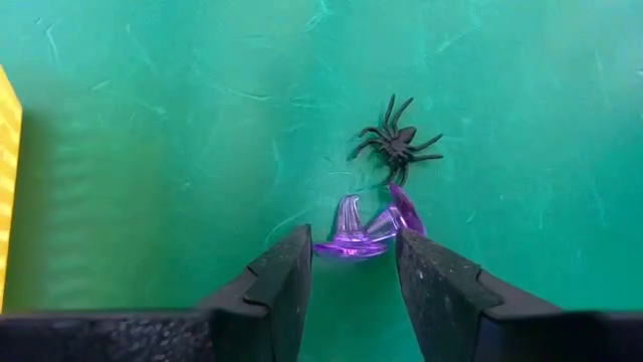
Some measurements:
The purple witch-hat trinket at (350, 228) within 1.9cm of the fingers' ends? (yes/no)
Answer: Yes
